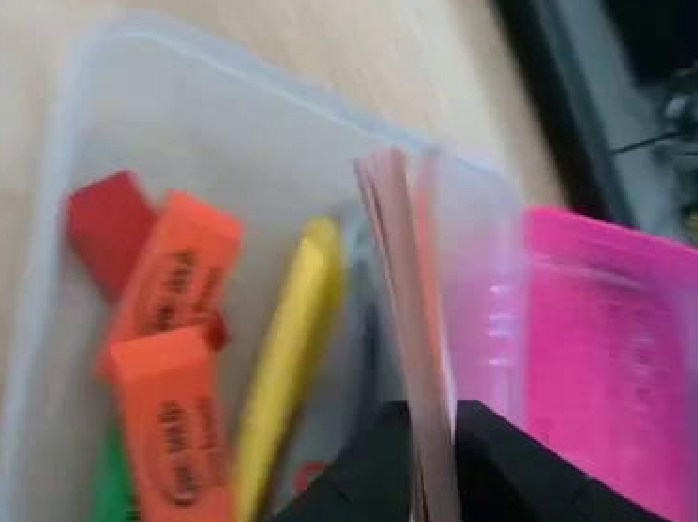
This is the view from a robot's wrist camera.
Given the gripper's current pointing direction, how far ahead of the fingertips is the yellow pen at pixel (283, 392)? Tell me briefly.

About 0.05 metres.

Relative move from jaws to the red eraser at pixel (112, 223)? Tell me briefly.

0.07 metres left, 0.03 metres up and 0.04 metres forward, gripper frame.

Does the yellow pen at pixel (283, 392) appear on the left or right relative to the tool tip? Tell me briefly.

Left, judging by the image.

